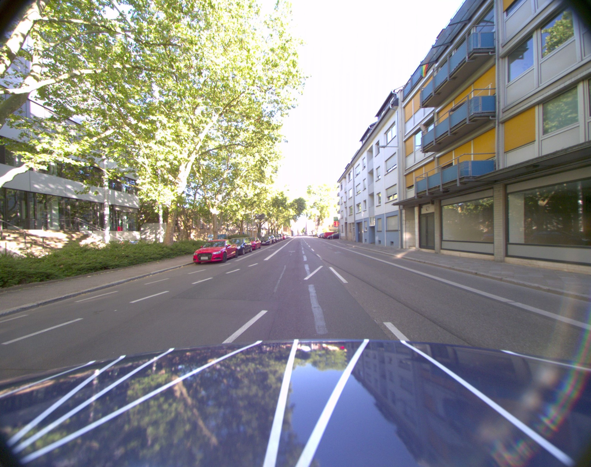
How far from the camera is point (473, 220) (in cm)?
1277

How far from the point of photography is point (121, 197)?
25.2 metres

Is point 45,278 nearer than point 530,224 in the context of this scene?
Yes

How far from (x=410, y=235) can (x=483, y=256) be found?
707 centimetres

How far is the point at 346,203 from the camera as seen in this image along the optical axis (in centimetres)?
3845

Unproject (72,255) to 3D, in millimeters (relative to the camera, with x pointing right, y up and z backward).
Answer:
(-9793, -856, -9070)

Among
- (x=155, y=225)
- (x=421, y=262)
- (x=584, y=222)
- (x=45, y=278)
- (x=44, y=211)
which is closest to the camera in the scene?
(x=45, y=278)

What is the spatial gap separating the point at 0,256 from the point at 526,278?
59.0 feet

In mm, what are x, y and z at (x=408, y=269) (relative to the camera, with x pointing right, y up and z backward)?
(5221, -1555, -9671)

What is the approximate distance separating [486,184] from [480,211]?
15.6 ft

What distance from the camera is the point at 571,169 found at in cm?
649

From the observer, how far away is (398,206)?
18.0 meters

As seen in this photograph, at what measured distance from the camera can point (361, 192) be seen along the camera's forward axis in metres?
28.8

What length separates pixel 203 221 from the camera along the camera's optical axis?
5233 cm

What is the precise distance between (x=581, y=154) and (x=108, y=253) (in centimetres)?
1856

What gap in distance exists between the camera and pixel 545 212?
1268 centimetres

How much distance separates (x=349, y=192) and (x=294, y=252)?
21840 mm

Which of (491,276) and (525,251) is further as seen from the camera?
(525,251)

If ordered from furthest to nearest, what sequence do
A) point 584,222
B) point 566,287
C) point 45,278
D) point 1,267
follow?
point 584,222 > point 45,278 > point 1,267 > point 566,287

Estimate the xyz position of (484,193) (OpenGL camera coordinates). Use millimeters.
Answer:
(8942, 2016, -9855)

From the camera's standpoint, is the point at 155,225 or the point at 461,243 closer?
the point at 461,243

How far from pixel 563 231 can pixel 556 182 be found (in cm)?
952

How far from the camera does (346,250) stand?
2012 cm
